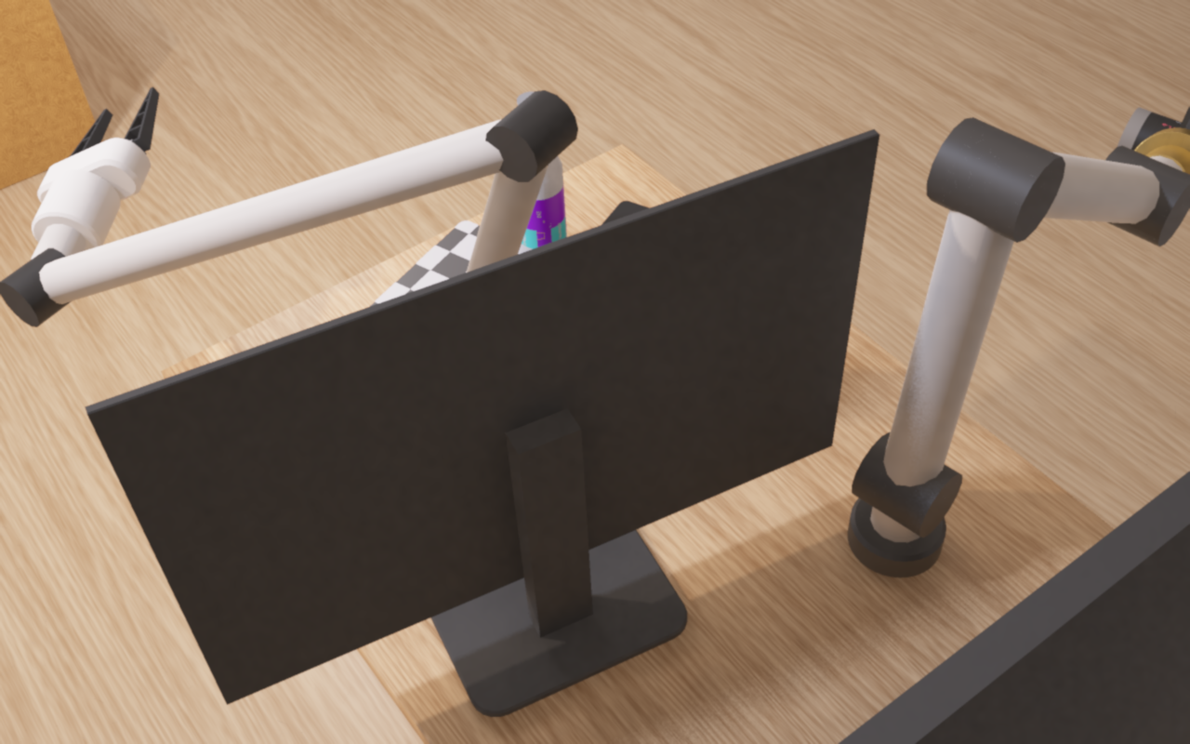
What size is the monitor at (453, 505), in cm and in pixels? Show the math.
Actual size ≈ 60.9 cm
Endpoints: (178, 602), (843, 368)
Size in the image = √((843 − 178)² + (602 − 368)²) = 705 px
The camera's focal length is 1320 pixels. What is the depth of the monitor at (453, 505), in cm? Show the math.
Distance = focal length × actual size ÷ size in the image = 1320 × 60.9 ÷ 705 = 114.0 cm
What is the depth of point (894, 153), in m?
2.81
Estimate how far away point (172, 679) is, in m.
2.00
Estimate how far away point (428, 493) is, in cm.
105.8
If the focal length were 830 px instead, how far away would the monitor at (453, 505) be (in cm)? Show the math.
Distance = focal length × actual size ÷ size in the image = 830 × 60.9 ÷ 705 = 71.7 cm
